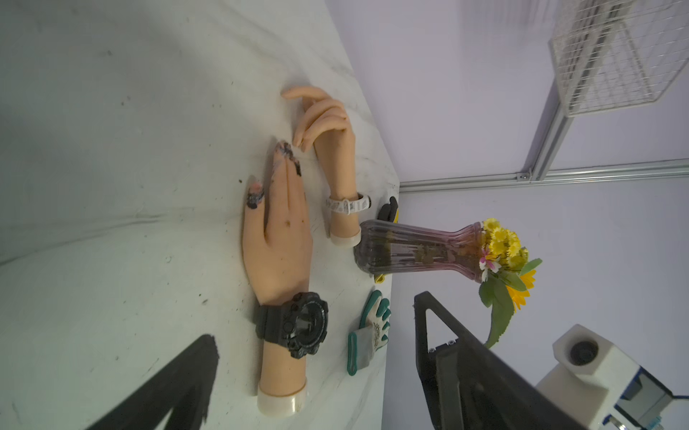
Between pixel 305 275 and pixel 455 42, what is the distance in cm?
46.3

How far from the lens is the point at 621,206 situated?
618 mm

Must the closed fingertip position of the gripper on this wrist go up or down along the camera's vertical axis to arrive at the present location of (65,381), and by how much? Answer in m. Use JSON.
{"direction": "down", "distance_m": 0.034}

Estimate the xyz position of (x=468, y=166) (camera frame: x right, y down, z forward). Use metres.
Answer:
(0.401, -0.133, 0.745)

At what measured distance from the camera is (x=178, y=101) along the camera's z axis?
0.600 feet

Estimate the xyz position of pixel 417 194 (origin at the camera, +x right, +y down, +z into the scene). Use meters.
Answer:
(0.285, -0.061, 0.880)

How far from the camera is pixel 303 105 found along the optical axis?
0.327m

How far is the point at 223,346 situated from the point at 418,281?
65.5cm

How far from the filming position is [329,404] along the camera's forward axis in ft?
1.244

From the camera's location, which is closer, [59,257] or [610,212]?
[59,257]

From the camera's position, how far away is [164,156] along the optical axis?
17.3cm

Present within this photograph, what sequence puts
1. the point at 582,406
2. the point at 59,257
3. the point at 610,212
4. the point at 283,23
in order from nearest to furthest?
the point at 59,257
the point at 582,406
the point at 283,23
the point at 610,212

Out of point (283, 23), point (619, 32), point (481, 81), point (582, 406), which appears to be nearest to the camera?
point (582, 406)

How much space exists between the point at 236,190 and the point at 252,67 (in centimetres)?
12.1

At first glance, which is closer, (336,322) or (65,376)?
(65,376)

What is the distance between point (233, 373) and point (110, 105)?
0.721 ft

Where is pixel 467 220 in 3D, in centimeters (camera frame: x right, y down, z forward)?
(41.1, 2.6, 77.2)

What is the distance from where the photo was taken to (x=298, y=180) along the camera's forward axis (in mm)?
278

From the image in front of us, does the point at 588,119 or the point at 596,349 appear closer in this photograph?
the point at 596,349

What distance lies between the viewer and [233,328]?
22.4 cm

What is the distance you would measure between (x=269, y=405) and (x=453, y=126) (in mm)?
643

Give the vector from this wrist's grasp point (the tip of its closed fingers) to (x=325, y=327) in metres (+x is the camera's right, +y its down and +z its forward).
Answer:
(-0.013, 0.059, 0.150)

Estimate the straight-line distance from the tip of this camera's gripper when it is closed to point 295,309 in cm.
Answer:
13.5

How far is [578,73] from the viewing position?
42.0cm

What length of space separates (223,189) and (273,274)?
0.284 ft

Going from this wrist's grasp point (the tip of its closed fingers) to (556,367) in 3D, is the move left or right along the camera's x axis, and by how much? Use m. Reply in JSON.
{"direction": "right", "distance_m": 0.170}

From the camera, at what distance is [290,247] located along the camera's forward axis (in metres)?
0.244
